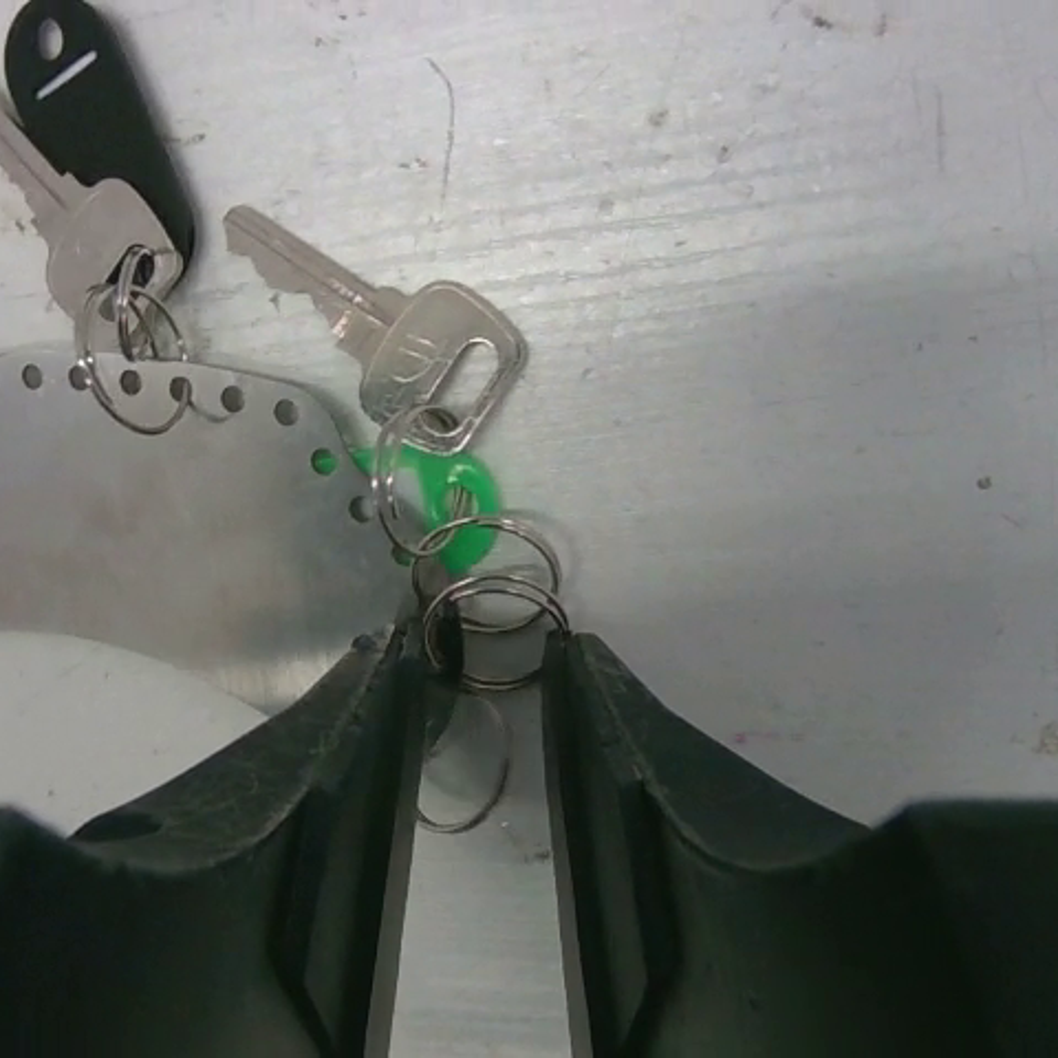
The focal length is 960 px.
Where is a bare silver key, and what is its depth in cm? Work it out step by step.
Location: (406, 336)
Opposite edges: (227, 242), (498, 399)
Apparent size = √((498 − 227)² + (399 − 242)²) = 313 px
Real size ≈ 5.1 cm
Depth = focal length × real size / apparent size = 960 × 5.1 / 313 = 15.6 cm
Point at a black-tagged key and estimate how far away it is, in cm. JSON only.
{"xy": [82, 109], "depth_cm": 15.1}
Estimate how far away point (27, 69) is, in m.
0.153
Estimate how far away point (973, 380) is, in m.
0.131
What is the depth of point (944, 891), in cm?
3.2
